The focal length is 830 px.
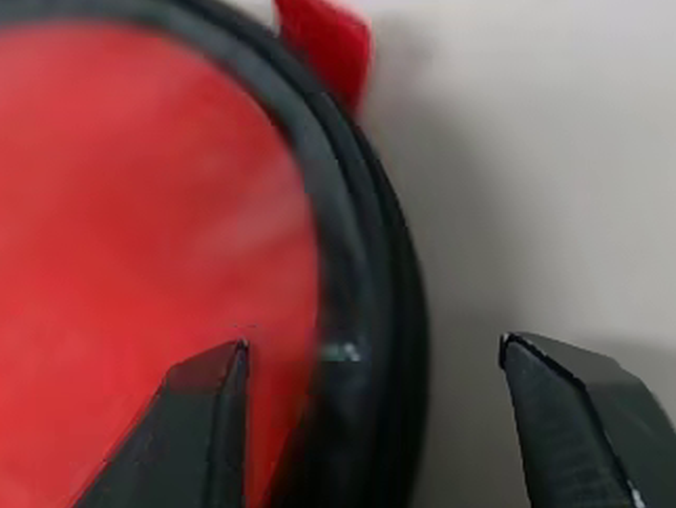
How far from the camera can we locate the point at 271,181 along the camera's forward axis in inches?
4.80

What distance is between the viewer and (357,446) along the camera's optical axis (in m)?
0.10

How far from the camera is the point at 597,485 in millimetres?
72

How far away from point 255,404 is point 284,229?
2.6cm

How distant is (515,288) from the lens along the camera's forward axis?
130mm

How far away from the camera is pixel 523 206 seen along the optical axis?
0.451ft

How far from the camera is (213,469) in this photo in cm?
7.0

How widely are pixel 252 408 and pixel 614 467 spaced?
1.91 inches

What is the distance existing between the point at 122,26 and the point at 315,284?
0.231 ft

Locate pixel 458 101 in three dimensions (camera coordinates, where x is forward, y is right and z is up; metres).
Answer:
(0.153, 0.022, 0.028)

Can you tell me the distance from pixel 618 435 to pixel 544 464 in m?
0.01

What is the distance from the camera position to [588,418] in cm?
7.6

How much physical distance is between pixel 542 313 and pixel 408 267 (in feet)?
0.09

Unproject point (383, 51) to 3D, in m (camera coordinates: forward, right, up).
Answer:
(0.164, 0.009, 0.039)

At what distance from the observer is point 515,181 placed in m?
0.14

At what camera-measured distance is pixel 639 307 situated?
0.12 meters

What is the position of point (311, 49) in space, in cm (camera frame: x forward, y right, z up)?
(14.5, -0.5, 3.5)
